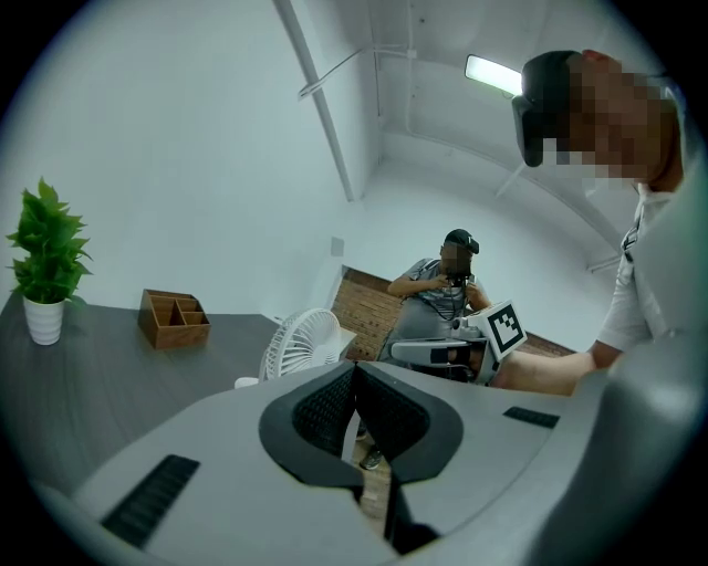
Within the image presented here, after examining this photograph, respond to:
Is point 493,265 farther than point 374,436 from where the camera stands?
Yes

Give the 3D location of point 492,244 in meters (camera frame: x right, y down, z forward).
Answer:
(1.657, -0.431, 1.603)

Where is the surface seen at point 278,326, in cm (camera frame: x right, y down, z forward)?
(-46.2, 28.5, 98.3)

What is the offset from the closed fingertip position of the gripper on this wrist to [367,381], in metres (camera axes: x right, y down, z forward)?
(0.002, 0.008, -0.017)

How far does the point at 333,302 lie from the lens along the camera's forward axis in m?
2.001

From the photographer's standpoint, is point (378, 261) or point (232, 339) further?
point (378, 261)

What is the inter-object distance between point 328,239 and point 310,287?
52.9 cm

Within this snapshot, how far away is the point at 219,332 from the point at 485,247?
2.407 meters

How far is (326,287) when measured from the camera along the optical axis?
1.843 meters

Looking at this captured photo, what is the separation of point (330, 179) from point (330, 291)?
3.758 feet

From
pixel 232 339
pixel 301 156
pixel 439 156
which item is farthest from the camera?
pixel 439 156

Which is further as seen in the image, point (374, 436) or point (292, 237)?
point (292, 237)

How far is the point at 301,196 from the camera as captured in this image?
1041 mm

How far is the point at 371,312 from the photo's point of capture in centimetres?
192.5

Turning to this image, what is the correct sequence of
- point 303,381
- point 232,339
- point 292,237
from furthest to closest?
point 292,237
point 232,339
point 303,381

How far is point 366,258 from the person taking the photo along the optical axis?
1808mm

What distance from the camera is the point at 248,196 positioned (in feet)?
2.216

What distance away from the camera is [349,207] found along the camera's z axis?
1.839 m

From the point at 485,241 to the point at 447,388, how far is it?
2225 mm

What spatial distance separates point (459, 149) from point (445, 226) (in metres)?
0.967

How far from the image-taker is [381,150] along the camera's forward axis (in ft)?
6.221

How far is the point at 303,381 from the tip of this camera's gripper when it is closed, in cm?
4.5

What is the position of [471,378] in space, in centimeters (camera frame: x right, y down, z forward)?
(15.8, 12.8, 17.4)

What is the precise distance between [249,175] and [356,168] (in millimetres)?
1211

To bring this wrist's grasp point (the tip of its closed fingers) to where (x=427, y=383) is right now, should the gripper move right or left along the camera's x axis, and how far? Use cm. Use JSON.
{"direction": "right", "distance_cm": 3.3}

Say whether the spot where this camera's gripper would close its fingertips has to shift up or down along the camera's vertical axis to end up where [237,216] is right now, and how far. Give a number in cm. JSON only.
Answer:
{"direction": "up", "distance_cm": 35.9}

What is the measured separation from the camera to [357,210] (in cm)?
190.8
